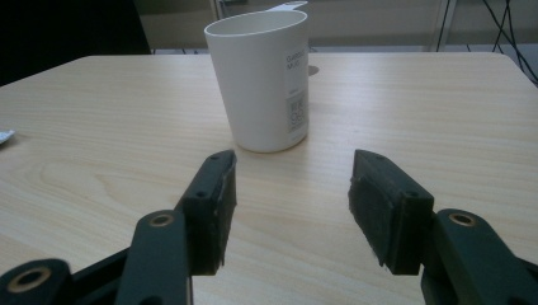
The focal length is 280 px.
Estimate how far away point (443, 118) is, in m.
0.247
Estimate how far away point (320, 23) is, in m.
1.479
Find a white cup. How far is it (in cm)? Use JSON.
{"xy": [256, 41], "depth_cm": 17.8}
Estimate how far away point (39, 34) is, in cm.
120.1
